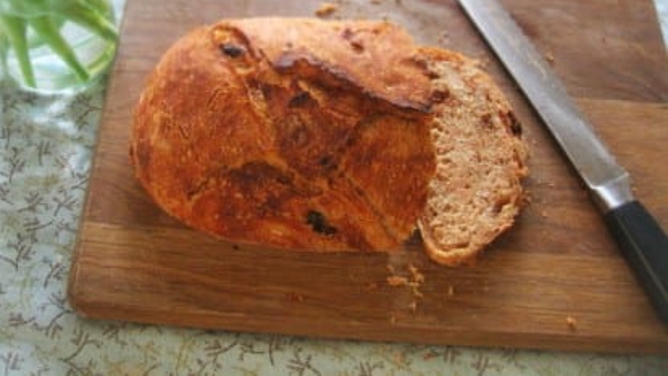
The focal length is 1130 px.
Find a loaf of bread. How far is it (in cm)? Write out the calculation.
Pixel: (328, 137)
Endpoints: (134, 115), (525, 170)
Span in the image = √((525 - 134)² + (170 - 115)²) = 395 px
Actual span ≈ 25.9 cm
Depth = focal length × actual span / span in the image = 1130 × 25.9 / 395 = 74.1 cm
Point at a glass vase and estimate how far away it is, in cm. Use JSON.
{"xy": [55, 13], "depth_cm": 75.5}
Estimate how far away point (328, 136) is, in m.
0.732
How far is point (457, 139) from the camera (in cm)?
79.3
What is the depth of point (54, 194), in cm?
80.7
